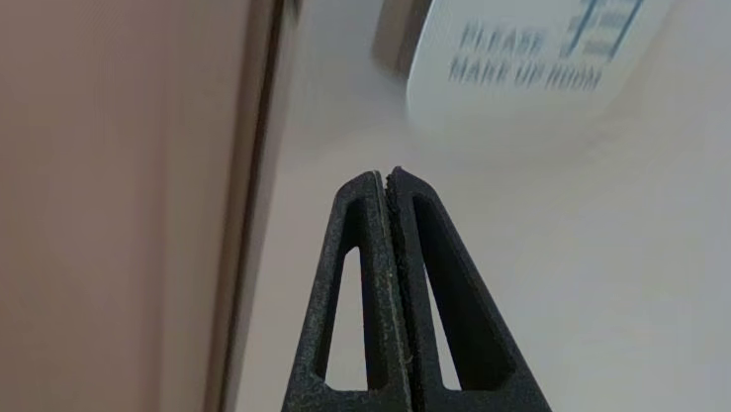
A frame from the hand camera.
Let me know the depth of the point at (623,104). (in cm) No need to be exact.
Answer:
34 centimetres, roughly.
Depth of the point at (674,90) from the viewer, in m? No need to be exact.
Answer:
It's roughly 0.34 metres from the lens.
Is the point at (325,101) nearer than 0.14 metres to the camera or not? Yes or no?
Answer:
No.
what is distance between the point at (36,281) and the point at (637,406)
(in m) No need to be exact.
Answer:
About 0.49 metres apart.
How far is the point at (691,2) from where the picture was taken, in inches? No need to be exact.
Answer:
Somewhere near 12 inches.
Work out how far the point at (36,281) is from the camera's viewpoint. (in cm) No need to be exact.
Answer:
It's roughly 38 centimetres from the lens.
